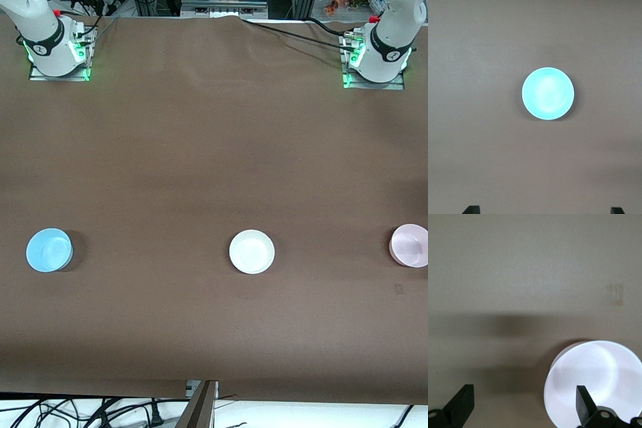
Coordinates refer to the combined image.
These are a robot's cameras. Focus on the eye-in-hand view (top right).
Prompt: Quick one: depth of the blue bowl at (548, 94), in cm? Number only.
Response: 54.5

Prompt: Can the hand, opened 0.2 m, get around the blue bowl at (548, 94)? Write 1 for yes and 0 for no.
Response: 1

